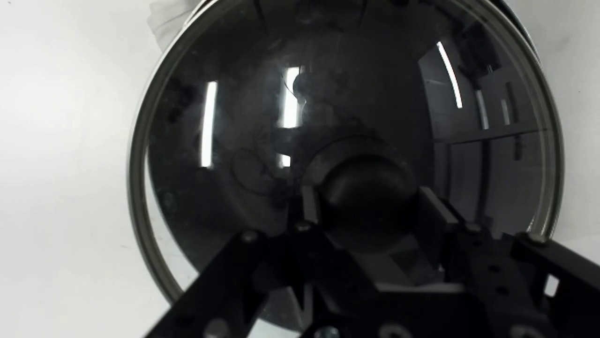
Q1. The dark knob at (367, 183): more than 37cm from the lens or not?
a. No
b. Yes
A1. a

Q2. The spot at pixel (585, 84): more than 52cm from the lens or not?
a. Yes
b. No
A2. b

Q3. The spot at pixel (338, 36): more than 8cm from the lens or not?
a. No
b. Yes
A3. b

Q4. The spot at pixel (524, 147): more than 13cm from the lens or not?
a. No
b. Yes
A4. b

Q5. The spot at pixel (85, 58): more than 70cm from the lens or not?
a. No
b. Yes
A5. a

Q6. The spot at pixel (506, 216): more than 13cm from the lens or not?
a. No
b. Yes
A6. b

